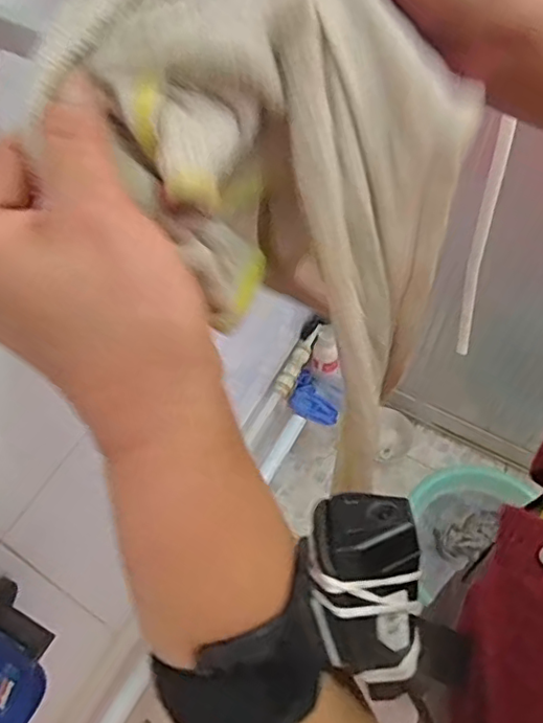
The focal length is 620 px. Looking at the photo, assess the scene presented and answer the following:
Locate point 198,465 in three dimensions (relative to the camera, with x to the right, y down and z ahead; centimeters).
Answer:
(-2.1, 3.0, 18.3)

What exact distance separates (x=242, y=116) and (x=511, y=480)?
4.059ft

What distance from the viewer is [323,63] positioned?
0.216 m

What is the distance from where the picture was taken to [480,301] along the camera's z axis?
1.559 m

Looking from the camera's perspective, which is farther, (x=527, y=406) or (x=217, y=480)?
(x=527, y=406)

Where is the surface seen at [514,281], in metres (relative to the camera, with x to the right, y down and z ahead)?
(0.599, -0.197, 1.494)

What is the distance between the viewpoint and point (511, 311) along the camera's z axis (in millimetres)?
1544

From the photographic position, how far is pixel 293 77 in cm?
21.4

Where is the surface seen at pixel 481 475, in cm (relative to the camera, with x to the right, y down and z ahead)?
(43.9, 23.7, 129.1)

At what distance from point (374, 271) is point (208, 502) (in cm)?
11.2

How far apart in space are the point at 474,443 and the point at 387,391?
224 millimetres

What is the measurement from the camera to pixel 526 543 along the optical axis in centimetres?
26.1

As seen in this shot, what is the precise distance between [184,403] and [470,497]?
1225mm

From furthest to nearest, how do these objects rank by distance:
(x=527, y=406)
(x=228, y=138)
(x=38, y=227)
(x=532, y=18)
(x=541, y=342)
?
1. (x=541, y=342)
2. (x=527, y=406)
3. (x=532, y=18)
4. (x=228, y=138)
5. (x=38, y=227)

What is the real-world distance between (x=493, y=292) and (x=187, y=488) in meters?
1.484

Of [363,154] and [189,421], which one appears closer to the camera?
[189,421]

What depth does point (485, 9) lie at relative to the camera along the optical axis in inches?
9.10

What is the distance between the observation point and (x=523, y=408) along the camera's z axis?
136.5cm

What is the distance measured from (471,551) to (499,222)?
741 millimetres

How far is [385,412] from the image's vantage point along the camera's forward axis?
55.53 inches

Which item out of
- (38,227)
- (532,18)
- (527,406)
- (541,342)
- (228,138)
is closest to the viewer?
(38,227)

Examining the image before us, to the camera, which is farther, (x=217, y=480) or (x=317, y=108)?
(x=317, y=108)

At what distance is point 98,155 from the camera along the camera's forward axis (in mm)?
183
